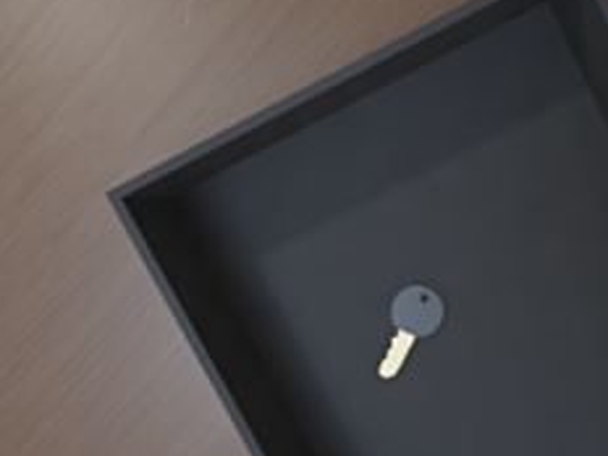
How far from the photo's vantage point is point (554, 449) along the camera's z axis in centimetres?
32.0

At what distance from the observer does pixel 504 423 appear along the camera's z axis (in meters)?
0.323

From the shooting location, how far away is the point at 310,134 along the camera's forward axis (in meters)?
0.331

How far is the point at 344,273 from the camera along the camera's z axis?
33.1 centimetres

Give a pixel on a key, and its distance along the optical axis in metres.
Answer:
[412,321], 0.324 metres

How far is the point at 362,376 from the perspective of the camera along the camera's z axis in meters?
0.333

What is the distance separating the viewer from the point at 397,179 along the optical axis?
325 mm

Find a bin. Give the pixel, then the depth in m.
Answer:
[522, 357], 0.320 m
